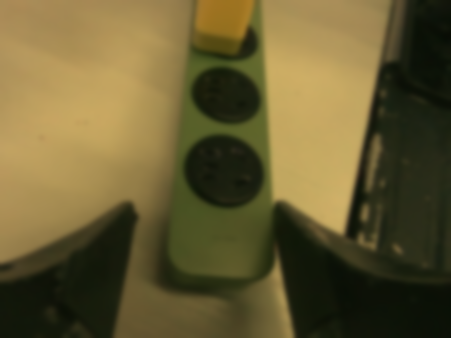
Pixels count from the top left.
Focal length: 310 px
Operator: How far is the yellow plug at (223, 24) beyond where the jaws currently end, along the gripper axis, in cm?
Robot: 7.4 cm
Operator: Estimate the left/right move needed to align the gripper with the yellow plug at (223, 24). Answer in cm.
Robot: Right: 1.0 cm
